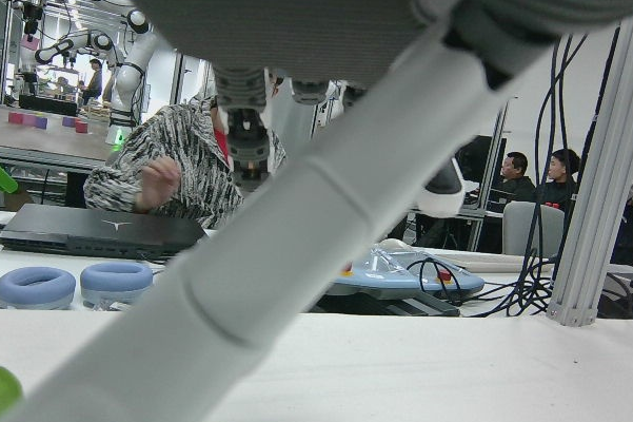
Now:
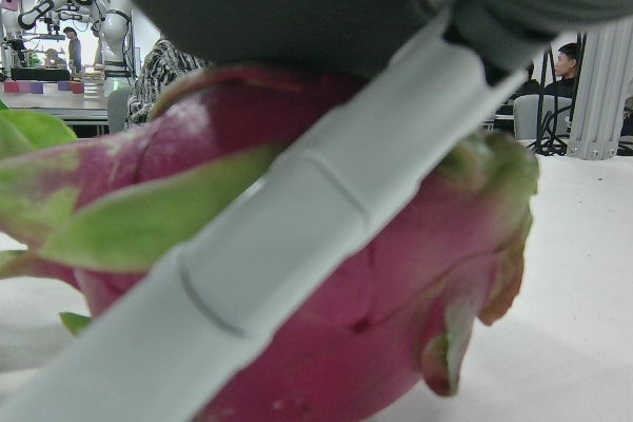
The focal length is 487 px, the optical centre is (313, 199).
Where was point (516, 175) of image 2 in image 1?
out of view
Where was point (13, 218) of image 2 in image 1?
out of view
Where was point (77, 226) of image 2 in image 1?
out of view
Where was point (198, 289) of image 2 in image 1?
moved
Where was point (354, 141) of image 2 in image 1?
moved
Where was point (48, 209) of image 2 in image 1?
out of view
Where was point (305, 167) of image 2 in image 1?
moved
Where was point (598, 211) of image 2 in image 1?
out of view
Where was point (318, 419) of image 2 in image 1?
out of view
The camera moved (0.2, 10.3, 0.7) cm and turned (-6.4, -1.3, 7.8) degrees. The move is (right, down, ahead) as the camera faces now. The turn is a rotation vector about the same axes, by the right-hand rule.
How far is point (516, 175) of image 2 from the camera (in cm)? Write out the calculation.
Same point in image 1: out of view, so can't triangulate
Depth by eye ≈ 11.6 cm
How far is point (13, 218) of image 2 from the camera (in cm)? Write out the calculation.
Same point in image 1: out of view, so can't triangulate
Depth by eye ≈ 9.5 cm
